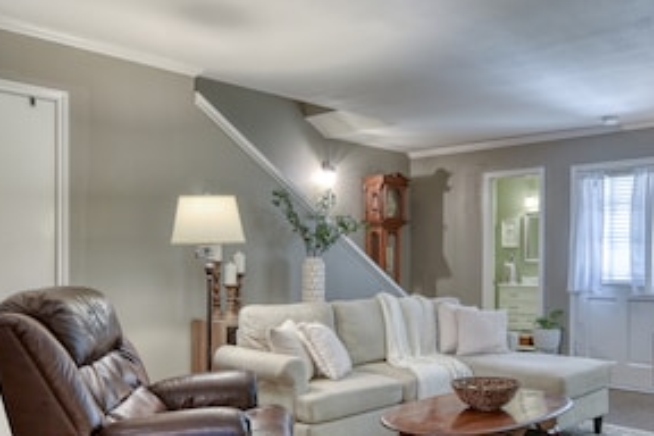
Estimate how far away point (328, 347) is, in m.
3.828
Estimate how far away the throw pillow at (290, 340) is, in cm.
368.4
